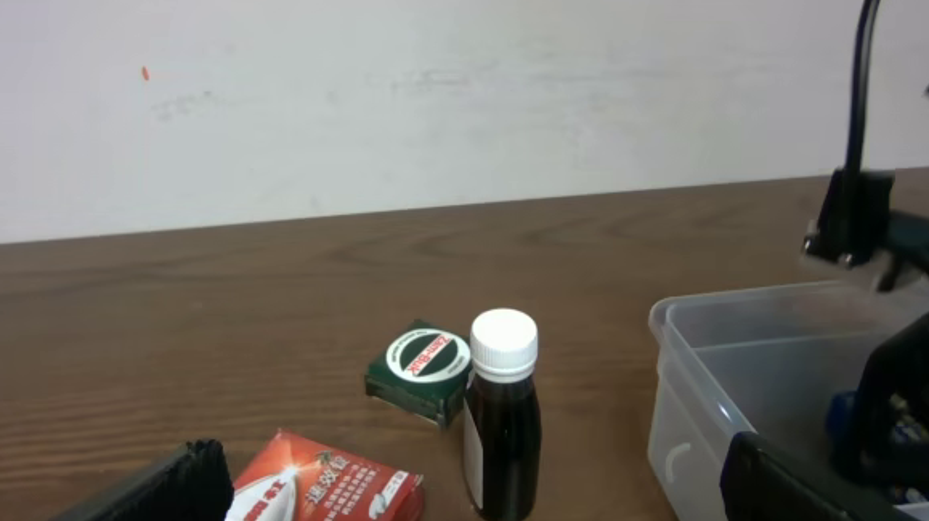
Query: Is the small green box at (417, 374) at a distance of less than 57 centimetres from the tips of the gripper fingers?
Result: Yes
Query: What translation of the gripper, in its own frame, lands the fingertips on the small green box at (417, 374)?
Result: Left 2.9 centimetres, then down 13.0 centimetres, then forward 20.3 centimetres
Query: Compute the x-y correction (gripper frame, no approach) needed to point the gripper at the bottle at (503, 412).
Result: Right 1.9 centimetres, then down 8.6 centimetres
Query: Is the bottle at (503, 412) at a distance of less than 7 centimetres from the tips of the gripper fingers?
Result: No
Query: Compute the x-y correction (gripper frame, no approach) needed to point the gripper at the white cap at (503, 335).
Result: Right 1.8 centimetres, then down 4.9 centimetres
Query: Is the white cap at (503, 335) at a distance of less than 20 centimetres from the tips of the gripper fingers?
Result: Yes
